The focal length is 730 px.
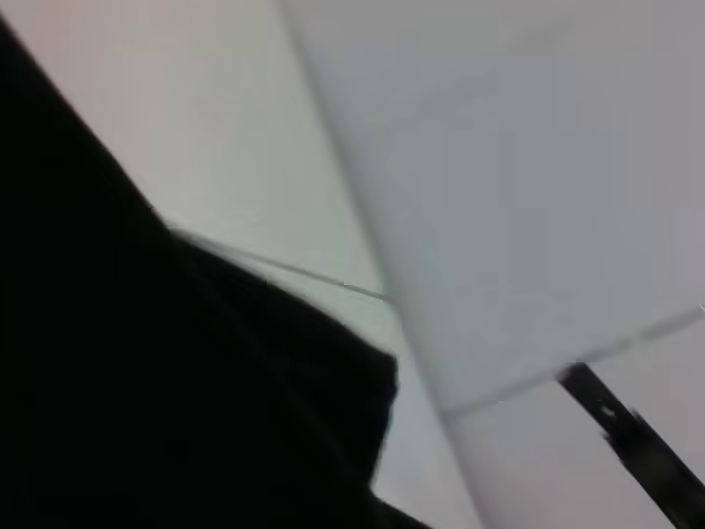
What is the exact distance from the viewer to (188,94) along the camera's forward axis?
638mm

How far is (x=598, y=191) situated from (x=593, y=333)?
164 millimetres

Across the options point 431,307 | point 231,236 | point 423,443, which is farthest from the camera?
point 431,307

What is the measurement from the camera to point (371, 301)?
2.748 feet

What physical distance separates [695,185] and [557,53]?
226 millimetres

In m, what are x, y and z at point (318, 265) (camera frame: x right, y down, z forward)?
(-0.035, 0.001, 0.739)

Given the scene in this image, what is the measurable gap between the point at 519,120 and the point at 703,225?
0.240 metres

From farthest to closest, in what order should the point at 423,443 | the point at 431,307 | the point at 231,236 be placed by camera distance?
the point at 431,307 > the point at 423,443 > the point at 231,236

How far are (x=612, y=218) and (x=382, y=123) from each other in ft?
1.035

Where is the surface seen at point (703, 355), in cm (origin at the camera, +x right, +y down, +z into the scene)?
(37.0, 9.6, 79.2)

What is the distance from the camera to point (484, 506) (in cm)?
85.5

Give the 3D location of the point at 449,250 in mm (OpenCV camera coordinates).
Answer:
(121, -17, 917)

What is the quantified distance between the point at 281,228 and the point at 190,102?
0.143 metres

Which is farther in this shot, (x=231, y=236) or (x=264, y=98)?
(x=264, y=98)

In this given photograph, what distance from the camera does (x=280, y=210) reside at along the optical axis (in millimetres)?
713

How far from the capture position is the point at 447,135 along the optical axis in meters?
0.939

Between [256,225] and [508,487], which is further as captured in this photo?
[508,487]

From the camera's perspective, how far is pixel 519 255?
883 millimetres

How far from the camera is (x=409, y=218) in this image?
943 millimetres

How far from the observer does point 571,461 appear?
828 millimetres

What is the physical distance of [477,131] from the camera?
3.032ft

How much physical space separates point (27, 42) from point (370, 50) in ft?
1.982

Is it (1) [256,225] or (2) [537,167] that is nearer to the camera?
(1) [256,225]
